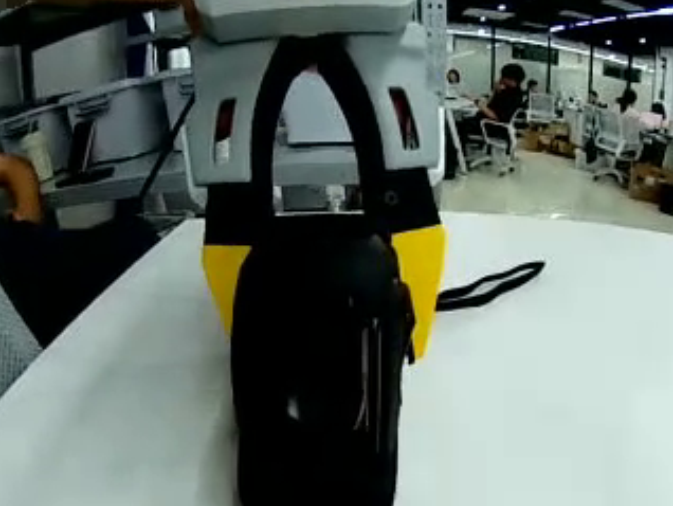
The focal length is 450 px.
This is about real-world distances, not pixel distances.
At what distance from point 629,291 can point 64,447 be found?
1.160 feet

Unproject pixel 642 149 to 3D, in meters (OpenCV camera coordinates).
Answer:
(3.169, -1.257, 3.861)

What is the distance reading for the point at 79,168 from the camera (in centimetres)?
113.7

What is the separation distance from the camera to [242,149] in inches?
6.13

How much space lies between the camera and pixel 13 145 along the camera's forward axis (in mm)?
1156

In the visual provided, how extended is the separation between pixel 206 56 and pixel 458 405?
17.3 cm

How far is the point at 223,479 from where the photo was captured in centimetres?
14.0

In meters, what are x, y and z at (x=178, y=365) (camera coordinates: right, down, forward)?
(-0.078, 0.053, 0.207)

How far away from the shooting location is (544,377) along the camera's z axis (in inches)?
7.36

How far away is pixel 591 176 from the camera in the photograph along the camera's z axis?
436.2cm

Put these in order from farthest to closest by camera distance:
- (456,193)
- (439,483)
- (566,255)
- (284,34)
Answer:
(456,193) → (566,255) → (284,34) → (439,483)

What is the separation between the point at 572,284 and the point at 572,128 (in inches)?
221.59

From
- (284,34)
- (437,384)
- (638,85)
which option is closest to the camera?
(284,34)

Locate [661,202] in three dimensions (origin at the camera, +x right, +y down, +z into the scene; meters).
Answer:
(3.095, -0.650, 3.495)

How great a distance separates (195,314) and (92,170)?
1059mm

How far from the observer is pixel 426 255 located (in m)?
0.158

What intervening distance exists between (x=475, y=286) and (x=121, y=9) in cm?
152.3

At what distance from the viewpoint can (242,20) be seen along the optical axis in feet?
0.460

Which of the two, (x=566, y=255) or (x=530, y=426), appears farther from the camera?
(x=566, y=255)

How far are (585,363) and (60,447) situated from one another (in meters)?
0.250

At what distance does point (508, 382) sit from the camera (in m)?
0.185

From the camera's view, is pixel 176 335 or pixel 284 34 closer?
pixel 284 34

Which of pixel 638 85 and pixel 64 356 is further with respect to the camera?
pixel 638 85
